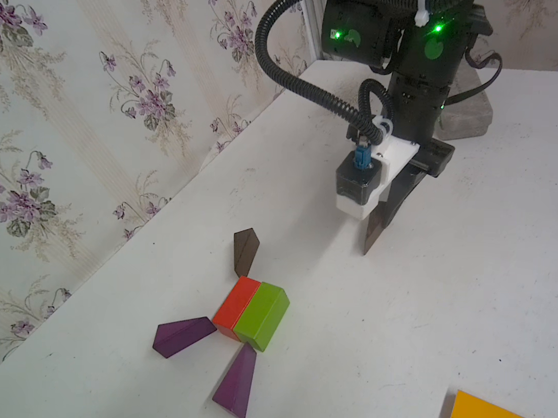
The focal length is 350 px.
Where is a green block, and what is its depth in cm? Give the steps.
Position in the image: (260, 319)
Edge pixels: (247, 342), (279, 287)
Apparent size = sqrt((279 - 247)^2 + (342 - 287)^2) = 64 px
True size ≈ 6.2 cm
Depth = focal length * true size / apparent size = 350 * 6.2 / 64 = 33.9 cm
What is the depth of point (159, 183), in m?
0.595
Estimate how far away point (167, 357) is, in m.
0.386
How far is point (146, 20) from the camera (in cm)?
52.3
